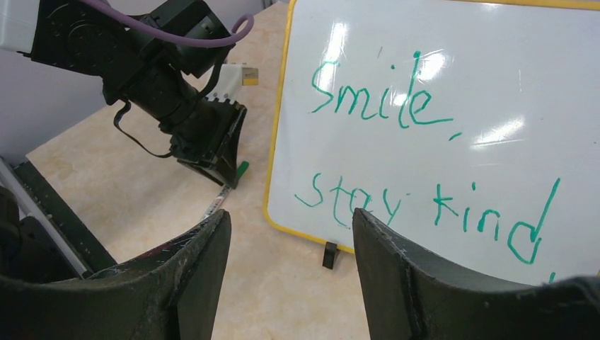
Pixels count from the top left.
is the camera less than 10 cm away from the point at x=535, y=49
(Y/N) N
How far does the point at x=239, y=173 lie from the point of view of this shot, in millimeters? The camera is 483 mm from the point at x=239, y=173.
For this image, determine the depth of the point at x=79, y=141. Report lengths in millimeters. Maybe 564 mm.
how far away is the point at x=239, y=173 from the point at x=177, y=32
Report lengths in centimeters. Best guess: 23.2 cm.
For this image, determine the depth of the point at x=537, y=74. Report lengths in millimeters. The depth is 261 mm.
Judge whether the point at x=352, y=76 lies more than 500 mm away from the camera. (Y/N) N
